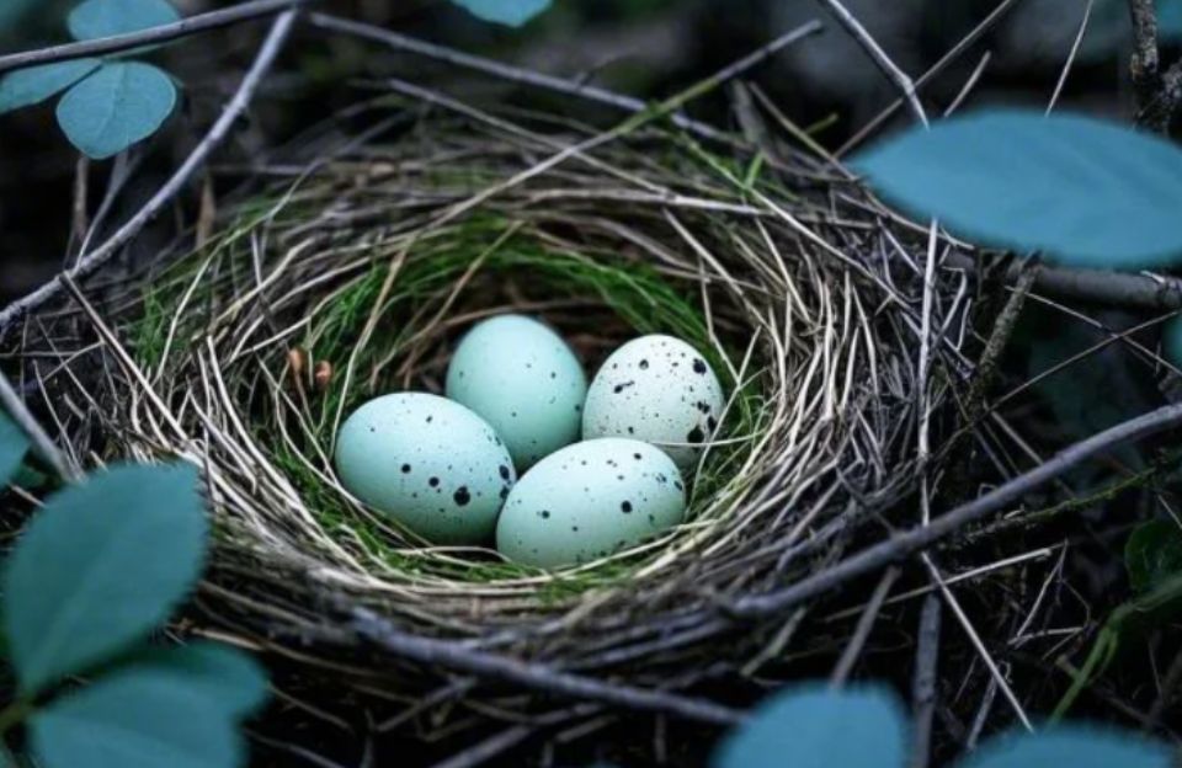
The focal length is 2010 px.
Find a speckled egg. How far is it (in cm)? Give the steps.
Location: (590, 502)
Opposite edges: (496, 534), (679, 473)
Size in the image = √((679 − 496)² + (534 − 473)²) = 193 px
True size ≈ 2.6 cm
Depth = focal length × true size ÷ size in the image = 2010 × 2.6 ÷ 193 = 27.1 cm
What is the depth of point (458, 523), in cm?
28.4
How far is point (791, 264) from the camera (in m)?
0.308
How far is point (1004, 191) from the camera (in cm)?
20.1
